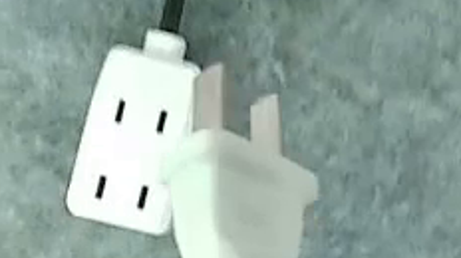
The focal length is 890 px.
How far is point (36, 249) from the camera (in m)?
0.268
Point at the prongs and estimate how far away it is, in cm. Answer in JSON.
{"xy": [267, 126], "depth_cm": 16.4}
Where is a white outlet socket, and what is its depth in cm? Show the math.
Position in the image: (132, 133)
Opposite edges: (114, 224), (159, 33)
Span in the image = √((159 − 114)² + (224 − 33)²) = 196 px
Physical span ≈ 5.8 cm
Distance = focal length × physical span ÷ span in the image = 890 × 5.8 ÷ 196 = 26.3 cm
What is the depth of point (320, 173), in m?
0.271
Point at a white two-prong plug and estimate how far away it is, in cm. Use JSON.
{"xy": [239, 215], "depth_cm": 14.0}
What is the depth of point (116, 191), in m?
0.251
